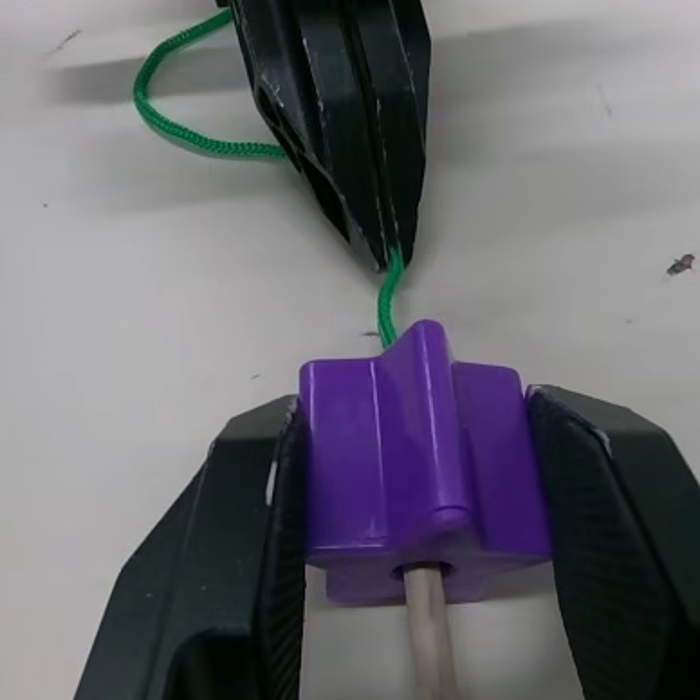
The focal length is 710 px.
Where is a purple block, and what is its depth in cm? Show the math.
Pixel: (421, 464)
Endpoints: (420, 322), (428, 560)
Apparent size = √((428 − 420)² + (560 − 322)²) = 238 px
True size ≈ 3.0 cm
Distance = focal length × true size ÷ apparent size = 710 × 3.0 ÷ 238 = 8.9 cm
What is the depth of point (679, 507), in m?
0.068
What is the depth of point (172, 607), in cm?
6.0
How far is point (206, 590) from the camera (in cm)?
6.1
